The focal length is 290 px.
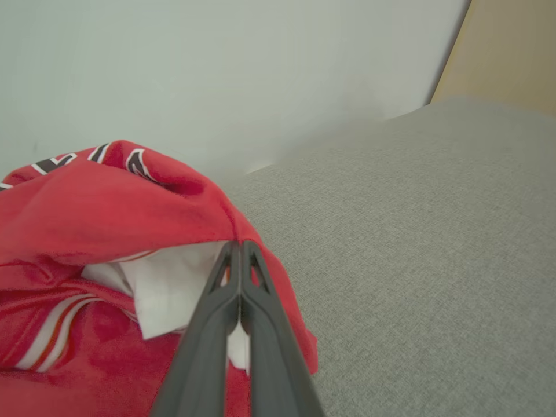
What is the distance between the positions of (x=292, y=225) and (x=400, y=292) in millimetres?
95

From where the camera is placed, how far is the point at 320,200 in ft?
0.89

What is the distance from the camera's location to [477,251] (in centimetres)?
21.6

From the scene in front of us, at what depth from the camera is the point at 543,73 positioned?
787 millimetres

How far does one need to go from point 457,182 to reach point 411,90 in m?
0.67

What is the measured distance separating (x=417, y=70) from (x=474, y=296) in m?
0.81

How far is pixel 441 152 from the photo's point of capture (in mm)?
346

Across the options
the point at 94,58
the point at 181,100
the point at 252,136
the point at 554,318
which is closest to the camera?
the point at 554,318

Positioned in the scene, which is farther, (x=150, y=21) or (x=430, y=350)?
(x=150, y=21)

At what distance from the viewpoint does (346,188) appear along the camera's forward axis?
0.937 ft

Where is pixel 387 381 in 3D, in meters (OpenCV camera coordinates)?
(0.056, 0.088, 0.143)

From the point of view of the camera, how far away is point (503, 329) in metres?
0.17

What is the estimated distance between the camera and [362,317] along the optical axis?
0.17m

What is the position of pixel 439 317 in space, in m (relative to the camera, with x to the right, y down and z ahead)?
(0.096, 0.065, 0.173)

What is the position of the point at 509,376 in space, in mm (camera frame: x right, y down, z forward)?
(118, 85, 145)

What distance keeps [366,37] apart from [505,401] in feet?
2.20

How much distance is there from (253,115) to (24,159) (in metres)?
0.37

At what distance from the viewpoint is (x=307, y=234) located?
9.10 inches

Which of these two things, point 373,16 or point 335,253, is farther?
point 373,16

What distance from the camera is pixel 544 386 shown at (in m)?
0.14

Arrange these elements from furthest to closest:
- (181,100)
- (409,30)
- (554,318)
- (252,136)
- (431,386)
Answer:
(409,30)
(252,136)
(181,100)
(554,318)
(431,386)

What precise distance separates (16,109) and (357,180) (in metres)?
0.41
